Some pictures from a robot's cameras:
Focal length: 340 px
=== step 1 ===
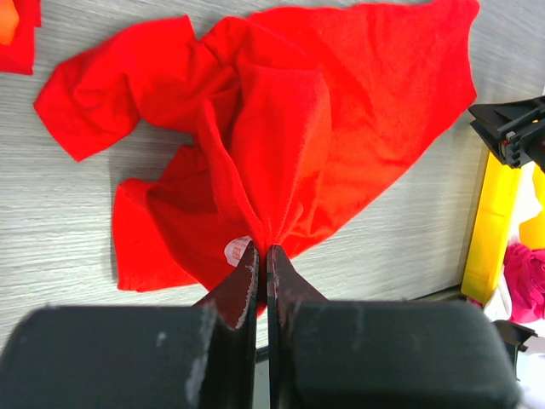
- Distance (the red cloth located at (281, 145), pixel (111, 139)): 0.142 meters
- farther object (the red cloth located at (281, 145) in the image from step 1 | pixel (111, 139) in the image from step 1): pixel (111, 139) in the image from step 1
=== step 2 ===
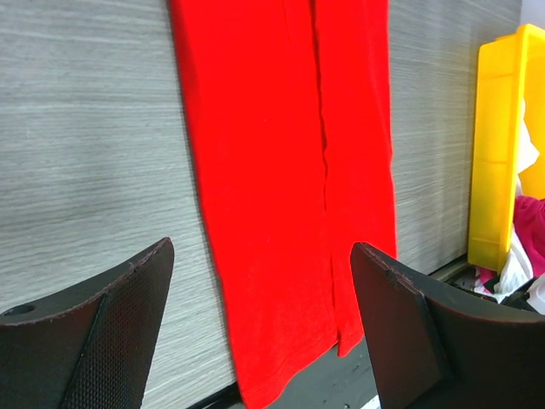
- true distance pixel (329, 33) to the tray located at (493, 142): 0.353 meters
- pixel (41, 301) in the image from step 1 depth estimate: 0.258 meters
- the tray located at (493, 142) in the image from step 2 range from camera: 0.503 meters
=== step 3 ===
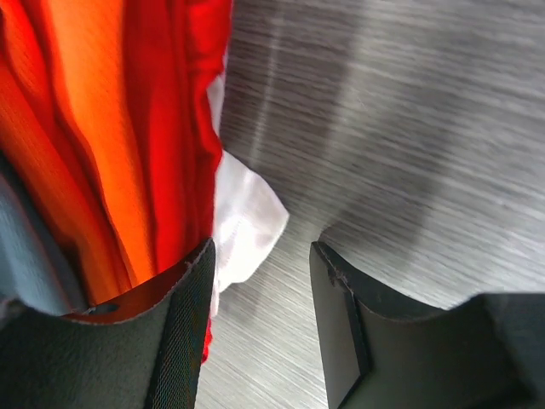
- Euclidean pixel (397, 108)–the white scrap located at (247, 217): 0.083 meters
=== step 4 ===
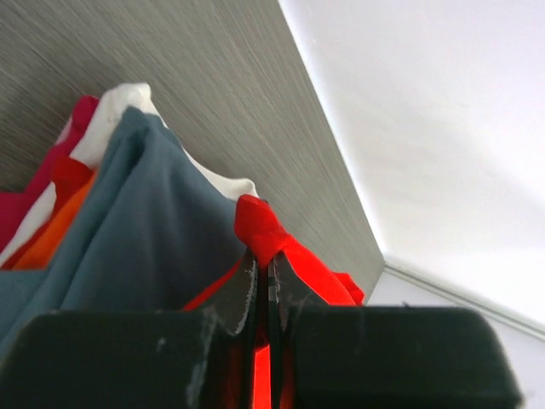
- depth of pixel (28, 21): 0.205 meters
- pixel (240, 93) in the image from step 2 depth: 0.250 meters
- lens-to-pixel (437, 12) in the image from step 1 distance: 0.430 meters
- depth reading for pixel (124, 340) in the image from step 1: 0.032 meters
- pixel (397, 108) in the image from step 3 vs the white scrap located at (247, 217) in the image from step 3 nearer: pixel (397, 108) in the image from step 3
